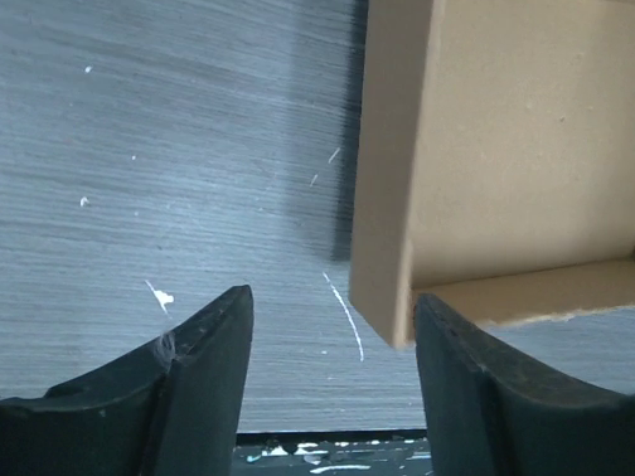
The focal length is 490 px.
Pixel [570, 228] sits 35.3 cm from the camera.
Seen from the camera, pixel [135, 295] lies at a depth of 28.4 cm.
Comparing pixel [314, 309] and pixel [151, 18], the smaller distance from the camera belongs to pixel [151, 18].
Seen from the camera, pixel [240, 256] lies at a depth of 29.3 cm.
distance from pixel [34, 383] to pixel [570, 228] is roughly 36.5 cm
